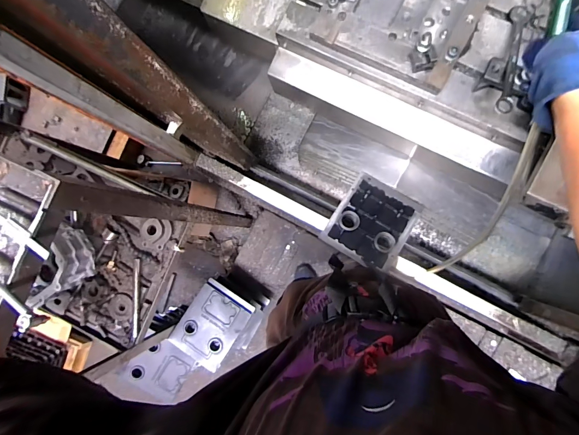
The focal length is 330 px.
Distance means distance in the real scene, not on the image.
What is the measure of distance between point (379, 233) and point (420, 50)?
1.465 feet

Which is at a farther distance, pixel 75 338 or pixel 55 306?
pixel 75 338

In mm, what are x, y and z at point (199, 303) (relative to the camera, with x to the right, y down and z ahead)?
(-327, 311, 1203)

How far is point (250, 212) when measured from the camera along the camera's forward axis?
1.508 metres

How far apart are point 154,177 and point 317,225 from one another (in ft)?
2.956

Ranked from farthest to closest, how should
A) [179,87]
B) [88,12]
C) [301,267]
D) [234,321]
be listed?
[301,267]
[234,321]
[179,87]
[88,12]

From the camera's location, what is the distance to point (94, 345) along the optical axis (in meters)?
1.615

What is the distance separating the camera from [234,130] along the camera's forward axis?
4.057ft

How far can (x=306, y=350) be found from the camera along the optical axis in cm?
36.3

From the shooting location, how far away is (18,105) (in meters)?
1.570

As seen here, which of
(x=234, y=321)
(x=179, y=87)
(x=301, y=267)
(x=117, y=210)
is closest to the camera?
(x=179, y=87)

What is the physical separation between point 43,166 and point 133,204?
568mm

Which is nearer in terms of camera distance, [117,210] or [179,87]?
[179,87]

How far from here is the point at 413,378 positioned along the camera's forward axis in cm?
27.5

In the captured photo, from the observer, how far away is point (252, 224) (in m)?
1.516

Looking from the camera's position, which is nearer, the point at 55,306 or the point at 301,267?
the point at 55,306

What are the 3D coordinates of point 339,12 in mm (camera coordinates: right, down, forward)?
(115, -472, 761)

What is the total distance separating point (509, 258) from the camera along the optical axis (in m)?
1.070

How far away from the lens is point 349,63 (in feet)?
2.620

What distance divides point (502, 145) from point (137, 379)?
1354 millimetres

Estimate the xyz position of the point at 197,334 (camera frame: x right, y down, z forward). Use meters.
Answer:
(-0.334, 0.424, 1.201)

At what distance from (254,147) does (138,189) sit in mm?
423

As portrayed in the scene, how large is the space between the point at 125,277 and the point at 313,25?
2.946ft
